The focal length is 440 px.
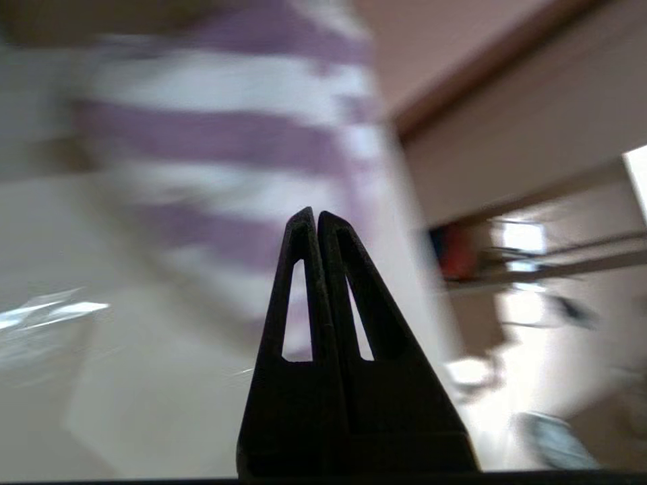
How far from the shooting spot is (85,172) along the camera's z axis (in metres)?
0.25

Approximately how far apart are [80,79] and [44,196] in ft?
0.24

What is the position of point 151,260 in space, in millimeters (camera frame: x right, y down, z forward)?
(-103, 11, 252)

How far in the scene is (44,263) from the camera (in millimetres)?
230

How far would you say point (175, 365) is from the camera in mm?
245

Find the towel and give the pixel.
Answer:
(233,141)

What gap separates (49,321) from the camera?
0.23 meters

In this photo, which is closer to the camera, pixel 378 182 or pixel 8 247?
pixel 8 247

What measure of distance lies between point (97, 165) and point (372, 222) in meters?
0.18

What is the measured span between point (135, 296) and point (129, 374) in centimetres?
4.4

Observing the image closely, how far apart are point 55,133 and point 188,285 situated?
0.391ft

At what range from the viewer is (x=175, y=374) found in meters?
0.24

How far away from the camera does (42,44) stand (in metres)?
0.25

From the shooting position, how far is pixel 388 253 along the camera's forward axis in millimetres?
316

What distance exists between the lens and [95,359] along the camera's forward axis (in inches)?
9.05

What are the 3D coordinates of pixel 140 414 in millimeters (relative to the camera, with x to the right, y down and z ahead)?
(-102, 96, 233)

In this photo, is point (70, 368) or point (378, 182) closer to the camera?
point (70, 368)
